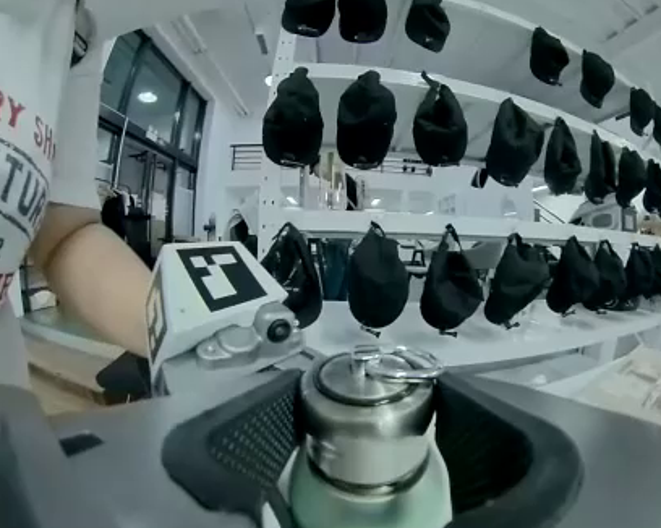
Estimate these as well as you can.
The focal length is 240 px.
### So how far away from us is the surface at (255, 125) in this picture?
632.5 cm

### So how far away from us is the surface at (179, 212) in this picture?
511.8 cm

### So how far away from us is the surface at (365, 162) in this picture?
58.2 cm

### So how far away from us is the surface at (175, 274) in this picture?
14.0 cm

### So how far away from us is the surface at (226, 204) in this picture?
643.4 cm

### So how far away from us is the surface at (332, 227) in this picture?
59.8 cm

